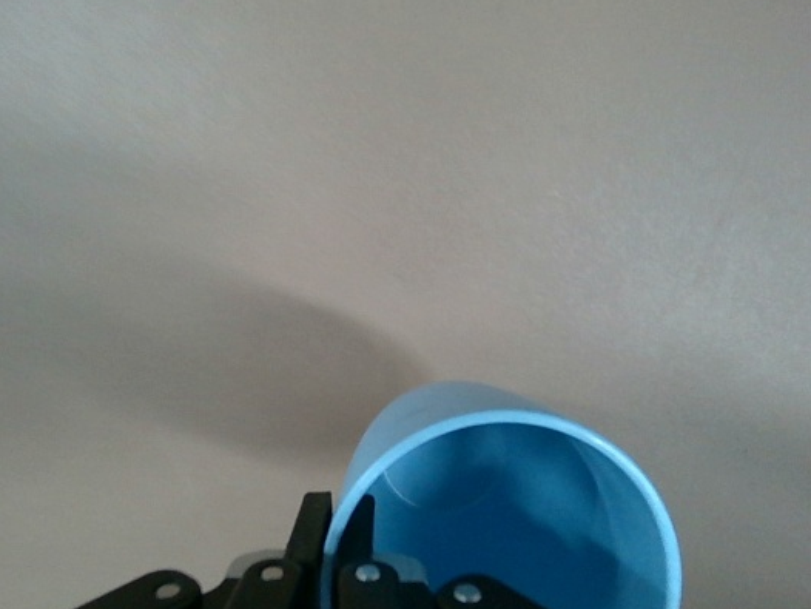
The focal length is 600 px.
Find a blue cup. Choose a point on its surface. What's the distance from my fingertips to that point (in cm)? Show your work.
Where the fingertips would meet: at (335, 553), depth ≈ 16.4 cm
Blue cup: at (494, 486), depth ≈ 22.2 cm
Ahead = object depth - fingertip depth = 22.2 - 16.4 = 5.8 cm
Right of the fingertips ≈ 5.5 cm
Down from the fingertips ≈ -0.3 cm
Total distance = √(ahead² + right² + down²) = √(5.8² + 5.5² + (-0.3)²) = 8.0 cm
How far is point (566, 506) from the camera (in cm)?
18.3
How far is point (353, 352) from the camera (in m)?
0.27
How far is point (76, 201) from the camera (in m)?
0.26
